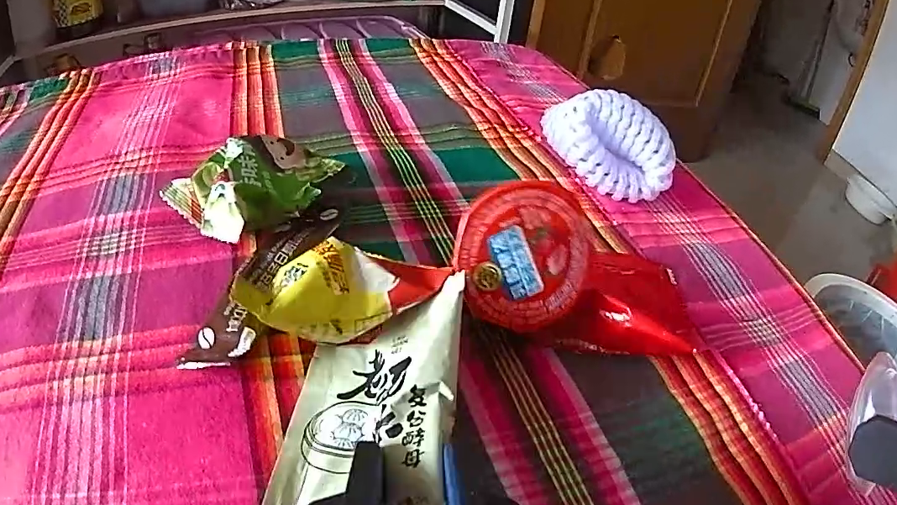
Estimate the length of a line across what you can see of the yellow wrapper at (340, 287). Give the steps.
Real size ≈ 2.8 cm
Endpoints: (321, 242), (361, 334)
Size in the image = √((361 − 321)² + (334 − 242)²) = 100 px
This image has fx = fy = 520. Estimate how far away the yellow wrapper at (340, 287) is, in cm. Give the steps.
Distance = focal length × real size / size in the image = 520 × 2.8 / 100 = 14.6 cm
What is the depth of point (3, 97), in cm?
30.1
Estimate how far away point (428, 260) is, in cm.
20.4
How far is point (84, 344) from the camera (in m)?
0.16
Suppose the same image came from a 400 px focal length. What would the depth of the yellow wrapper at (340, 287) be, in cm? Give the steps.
Distance = focal length × real size / size in the image = 400 × 2.8 / 100 = 11.2 cm
